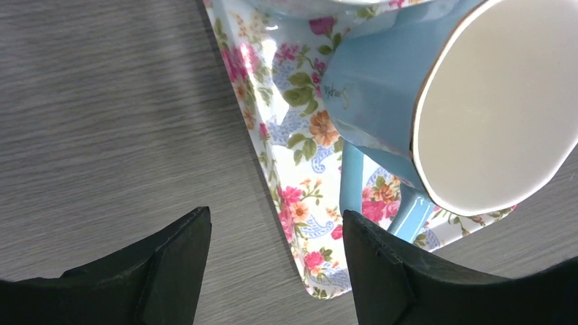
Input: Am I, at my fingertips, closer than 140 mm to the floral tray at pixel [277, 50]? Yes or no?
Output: yes
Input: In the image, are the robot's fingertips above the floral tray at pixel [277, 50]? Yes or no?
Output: no
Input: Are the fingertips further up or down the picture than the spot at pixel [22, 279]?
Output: up
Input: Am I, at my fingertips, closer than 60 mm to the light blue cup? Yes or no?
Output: no
